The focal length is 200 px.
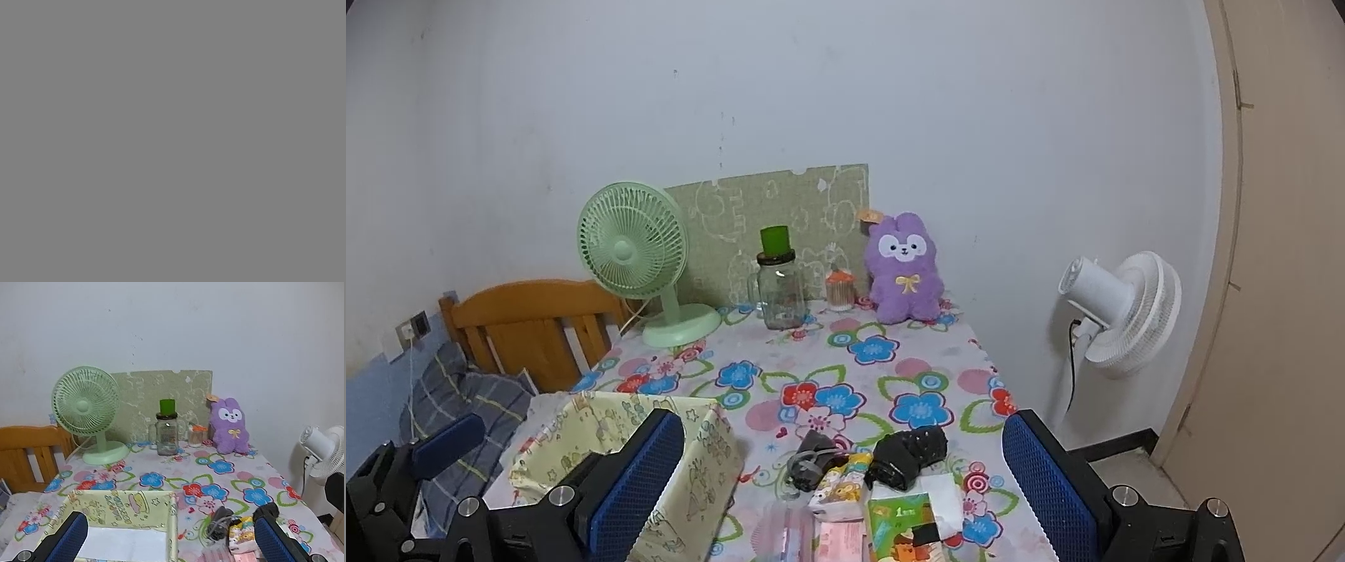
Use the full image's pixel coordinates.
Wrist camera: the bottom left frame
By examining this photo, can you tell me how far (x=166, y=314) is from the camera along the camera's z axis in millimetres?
688

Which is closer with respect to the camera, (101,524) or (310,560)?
(310,560)

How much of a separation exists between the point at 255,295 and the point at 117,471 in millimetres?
865

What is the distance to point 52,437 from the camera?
0.74 metres

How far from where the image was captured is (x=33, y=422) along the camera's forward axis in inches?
29.65

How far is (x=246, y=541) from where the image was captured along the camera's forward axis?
27.3 centimetres

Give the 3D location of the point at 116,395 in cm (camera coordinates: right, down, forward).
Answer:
(-15.7, -7.9, 56.6)

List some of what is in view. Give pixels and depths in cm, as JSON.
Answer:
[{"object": "small cup", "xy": [196, 436], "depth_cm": 74.1}, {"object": "green lid", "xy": [167, 407], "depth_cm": 65.9}, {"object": "green desk fan", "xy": [89, 416], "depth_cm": 54.7}]

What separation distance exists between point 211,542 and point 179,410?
547mm

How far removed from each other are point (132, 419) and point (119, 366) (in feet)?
0.71

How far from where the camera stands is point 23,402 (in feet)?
2.37

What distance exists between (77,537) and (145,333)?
737 millimetres

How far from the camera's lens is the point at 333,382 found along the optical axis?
791mm

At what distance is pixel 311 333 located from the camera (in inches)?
28.33

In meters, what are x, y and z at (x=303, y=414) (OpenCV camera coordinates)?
(0.637, -0.062, 0.831)

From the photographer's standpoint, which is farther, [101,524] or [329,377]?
[329,377]

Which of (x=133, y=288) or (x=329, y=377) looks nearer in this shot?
(x=133, y=288)

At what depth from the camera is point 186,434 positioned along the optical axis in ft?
2.70
